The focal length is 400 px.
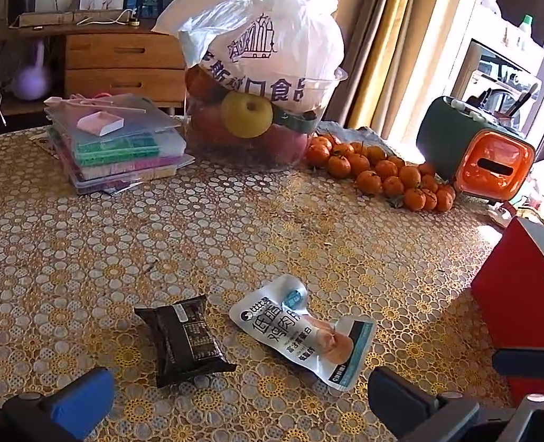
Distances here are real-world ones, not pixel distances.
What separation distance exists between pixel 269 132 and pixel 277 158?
1.74 inches

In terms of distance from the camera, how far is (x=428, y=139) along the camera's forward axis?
26.35 inches

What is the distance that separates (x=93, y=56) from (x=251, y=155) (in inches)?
45.40

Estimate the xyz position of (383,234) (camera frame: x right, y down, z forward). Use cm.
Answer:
(13.9, 1.4, 48.2)

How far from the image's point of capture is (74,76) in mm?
1331

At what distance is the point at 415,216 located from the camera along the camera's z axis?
549 millimetres

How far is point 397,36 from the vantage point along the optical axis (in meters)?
1.434

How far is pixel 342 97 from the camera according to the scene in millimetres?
1553

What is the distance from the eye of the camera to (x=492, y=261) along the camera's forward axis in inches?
15.95

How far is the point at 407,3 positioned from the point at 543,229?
134.4 cm

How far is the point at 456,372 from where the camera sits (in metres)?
0.323

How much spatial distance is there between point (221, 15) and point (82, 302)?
324 millimetres

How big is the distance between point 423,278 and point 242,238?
0.211m

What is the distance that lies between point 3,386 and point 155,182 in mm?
296

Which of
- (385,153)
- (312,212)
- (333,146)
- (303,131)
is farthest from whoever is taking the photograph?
(385,153)

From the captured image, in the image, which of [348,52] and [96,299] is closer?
[96,299]

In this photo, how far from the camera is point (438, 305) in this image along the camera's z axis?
1.296 ft

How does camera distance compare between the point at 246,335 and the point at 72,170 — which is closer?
the point at 246,335

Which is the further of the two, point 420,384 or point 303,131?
point 303,131

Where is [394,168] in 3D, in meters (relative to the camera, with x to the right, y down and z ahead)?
(0.191, -0.084, 0.593)

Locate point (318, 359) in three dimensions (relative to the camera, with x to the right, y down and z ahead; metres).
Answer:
(0.037, 0.106, 0.291)

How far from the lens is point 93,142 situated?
41.0 centimetres

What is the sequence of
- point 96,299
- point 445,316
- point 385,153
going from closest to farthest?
point 96,299 < point 445,316 < point 385,153
